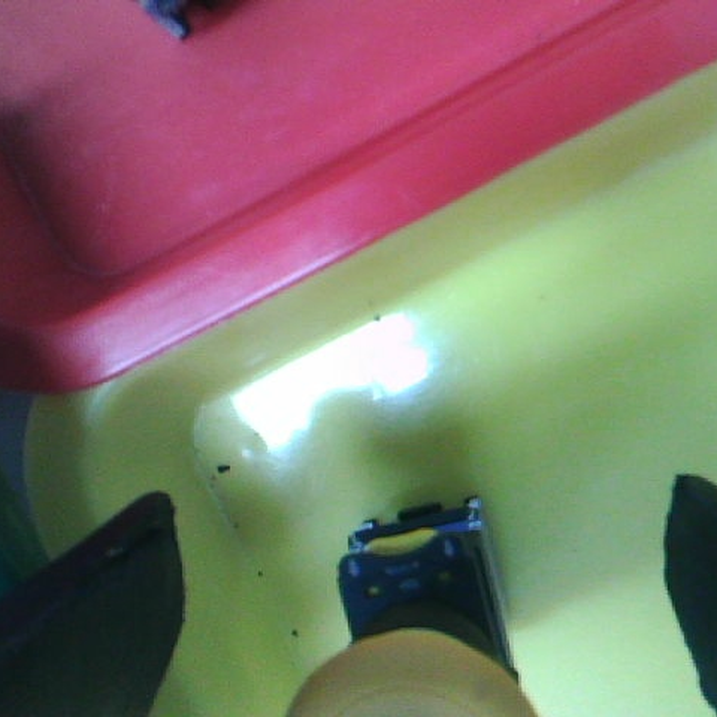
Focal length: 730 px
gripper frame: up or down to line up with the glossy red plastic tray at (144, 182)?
up
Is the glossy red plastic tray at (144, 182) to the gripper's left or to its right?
left
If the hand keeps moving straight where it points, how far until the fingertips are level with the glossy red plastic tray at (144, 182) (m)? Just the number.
0.076
